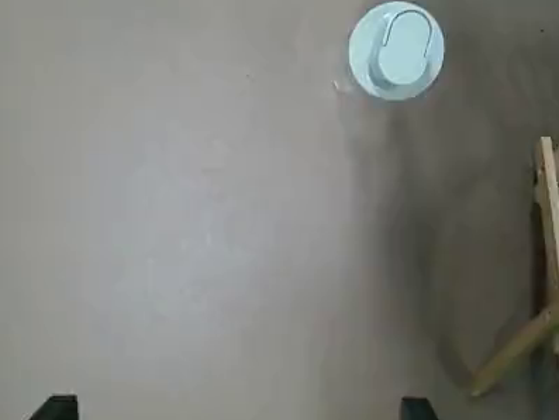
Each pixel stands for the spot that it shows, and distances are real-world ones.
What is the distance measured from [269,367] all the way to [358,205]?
21.8 cm

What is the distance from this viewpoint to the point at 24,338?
0.64m

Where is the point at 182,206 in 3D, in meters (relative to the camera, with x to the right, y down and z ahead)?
(-0.108, -0.004, 0.606)

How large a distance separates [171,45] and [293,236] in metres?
0.24

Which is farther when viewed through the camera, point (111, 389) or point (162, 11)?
point (111, 389)

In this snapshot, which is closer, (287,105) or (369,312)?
(287,105)

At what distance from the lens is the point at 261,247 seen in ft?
2.01

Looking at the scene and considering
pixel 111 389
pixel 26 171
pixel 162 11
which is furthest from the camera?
pixel 111 389

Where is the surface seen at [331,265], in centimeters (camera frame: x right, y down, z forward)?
(5.8, 6.3, 61.4)

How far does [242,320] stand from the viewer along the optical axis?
630 millimetres

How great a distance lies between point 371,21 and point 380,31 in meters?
0.02

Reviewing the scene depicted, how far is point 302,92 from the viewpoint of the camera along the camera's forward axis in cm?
57.9

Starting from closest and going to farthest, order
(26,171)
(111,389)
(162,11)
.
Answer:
(162,11) → (26,171) → (111,389)

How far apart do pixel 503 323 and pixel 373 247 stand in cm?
17.5

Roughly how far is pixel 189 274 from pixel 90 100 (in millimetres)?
218

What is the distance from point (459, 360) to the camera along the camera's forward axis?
63.0cm

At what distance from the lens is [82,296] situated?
630 mm

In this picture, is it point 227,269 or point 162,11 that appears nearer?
point 162,11

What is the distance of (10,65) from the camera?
0.58 m

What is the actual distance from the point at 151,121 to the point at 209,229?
0.13 meters

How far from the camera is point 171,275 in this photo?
62.2cm

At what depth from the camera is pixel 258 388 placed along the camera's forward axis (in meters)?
0.65

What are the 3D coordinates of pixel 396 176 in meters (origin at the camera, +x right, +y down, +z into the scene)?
(0.126, -0.035, 0.592)
